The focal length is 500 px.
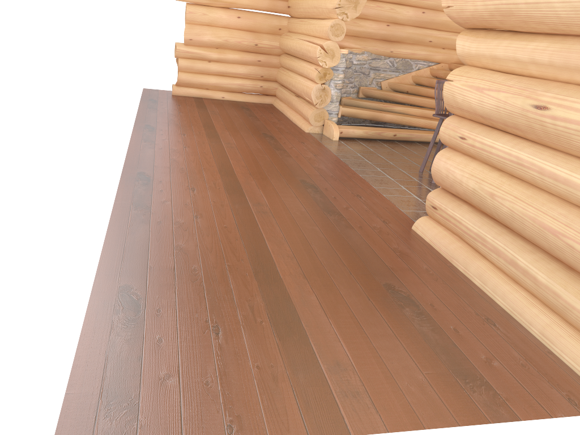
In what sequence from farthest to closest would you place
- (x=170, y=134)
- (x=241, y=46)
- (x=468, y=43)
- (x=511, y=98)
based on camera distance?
(x=241, y=46) → (x=170, y=134) → (x=468, y=43) → (x=511, y=98)

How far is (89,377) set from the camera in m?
2.54

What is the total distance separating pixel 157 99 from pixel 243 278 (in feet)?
25.9

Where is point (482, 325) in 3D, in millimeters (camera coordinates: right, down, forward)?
(1335, 753, 3487)

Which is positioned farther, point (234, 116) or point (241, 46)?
point (241, 46)

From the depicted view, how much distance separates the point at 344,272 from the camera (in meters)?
4.01

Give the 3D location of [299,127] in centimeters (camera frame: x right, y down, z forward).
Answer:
(18, -172, 959)

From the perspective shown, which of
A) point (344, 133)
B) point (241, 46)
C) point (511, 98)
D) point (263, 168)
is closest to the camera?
point (511, 98)

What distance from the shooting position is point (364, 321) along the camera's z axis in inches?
132

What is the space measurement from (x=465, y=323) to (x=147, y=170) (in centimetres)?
398

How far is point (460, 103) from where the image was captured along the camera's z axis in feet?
14.8

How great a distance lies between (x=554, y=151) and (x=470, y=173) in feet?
2.77

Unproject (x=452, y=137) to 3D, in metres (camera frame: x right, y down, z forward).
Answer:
(1.50, -0.74, 4.63)

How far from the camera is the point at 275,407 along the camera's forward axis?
8.21ft

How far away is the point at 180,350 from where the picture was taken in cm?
283

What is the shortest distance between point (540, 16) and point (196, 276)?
3.10m

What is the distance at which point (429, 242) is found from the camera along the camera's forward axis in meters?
4.81

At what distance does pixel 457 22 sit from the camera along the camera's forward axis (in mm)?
4728

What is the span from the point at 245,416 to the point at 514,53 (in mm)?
3388

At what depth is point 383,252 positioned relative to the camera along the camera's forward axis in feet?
14.7

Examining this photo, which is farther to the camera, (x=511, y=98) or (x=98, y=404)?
(x=511, y=98)

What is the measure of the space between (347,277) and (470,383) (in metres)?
1.30
